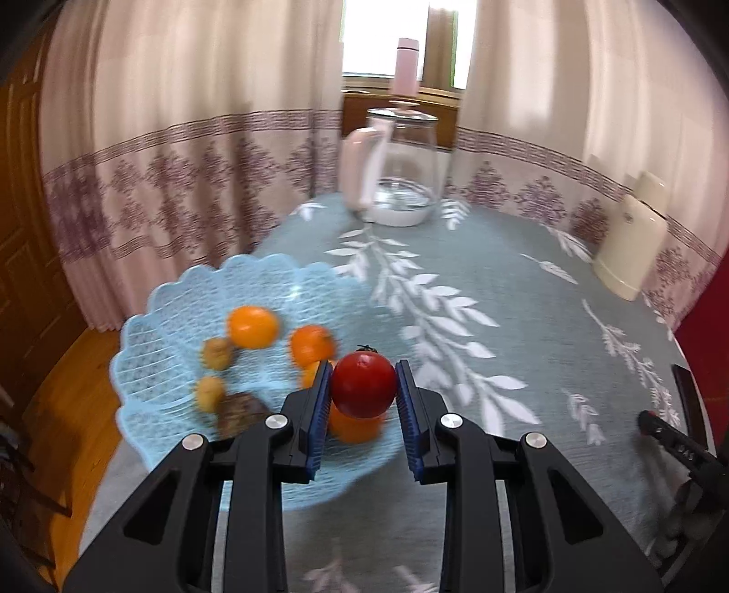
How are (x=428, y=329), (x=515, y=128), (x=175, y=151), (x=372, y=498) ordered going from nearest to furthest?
(x=372, y=498) < (x=428, y=329) < (x=515, y=128) < (x=175, y=151)

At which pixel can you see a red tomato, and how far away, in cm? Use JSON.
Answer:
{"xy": [363, 386], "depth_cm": 10.6}

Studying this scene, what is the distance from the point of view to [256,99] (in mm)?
495

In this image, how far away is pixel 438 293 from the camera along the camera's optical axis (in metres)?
0.322

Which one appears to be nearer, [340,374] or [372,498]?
[340,374]

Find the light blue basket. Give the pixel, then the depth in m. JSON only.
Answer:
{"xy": [151, 365], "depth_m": 0.162}

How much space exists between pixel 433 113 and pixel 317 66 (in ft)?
0.936

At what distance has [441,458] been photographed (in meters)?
0.066

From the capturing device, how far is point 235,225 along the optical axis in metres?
0.688

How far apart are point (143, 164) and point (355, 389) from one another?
0.978 metres

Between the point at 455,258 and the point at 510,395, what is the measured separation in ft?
0.723

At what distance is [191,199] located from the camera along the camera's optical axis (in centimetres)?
62.8

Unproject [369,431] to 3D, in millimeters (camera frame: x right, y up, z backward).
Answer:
(4, -77, -152)

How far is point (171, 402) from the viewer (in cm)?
15.9

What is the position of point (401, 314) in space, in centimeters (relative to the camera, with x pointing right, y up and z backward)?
(4.2, -1.6, -29.3)

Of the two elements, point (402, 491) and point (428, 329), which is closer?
point (402, 491)

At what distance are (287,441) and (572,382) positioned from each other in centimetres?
29.6

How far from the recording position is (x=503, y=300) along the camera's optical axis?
0.322 m

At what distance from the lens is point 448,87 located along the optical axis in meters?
0.575
